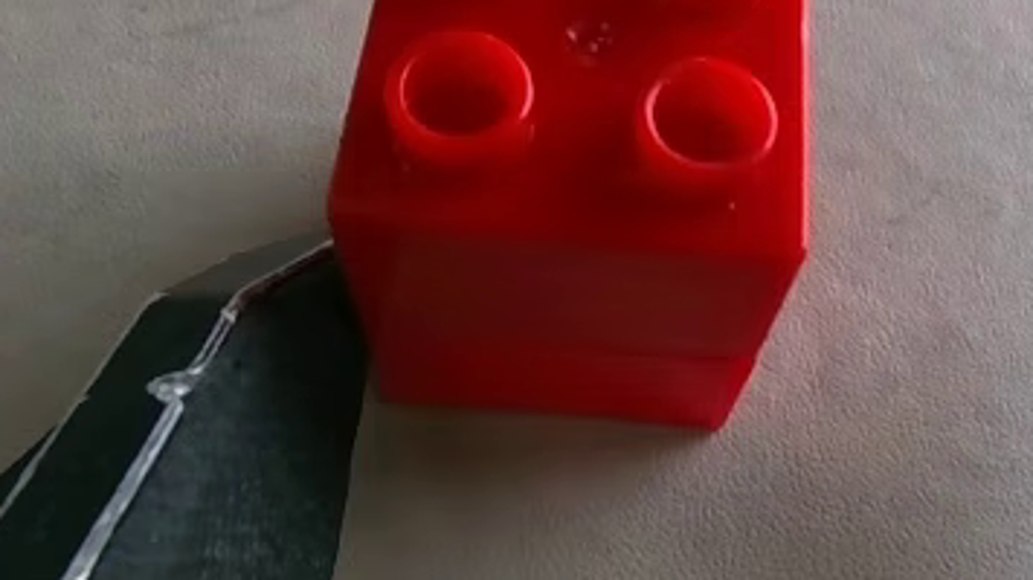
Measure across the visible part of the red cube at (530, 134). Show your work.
True size ≈ 3.1 cm
Edges: (347, 119), (804, 158)
Size in pixels = √((804 - 347)² + (158 - 119)²) = 459 px
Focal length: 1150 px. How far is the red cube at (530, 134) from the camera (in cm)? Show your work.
Distance from the camera = focal length · true size / size in pixels = 1150 · 3.1 / 459 = 7.8 cm
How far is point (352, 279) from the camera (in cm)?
8.0
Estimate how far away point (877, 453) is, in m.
0.10
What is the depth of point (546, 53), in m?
0.08
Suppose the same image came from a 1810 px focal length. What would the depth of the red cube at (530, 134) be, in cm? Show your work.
Distance from the camera = focal length · true size / size in pixels = 1810 · 3.1 / 459 = 12.2 cm
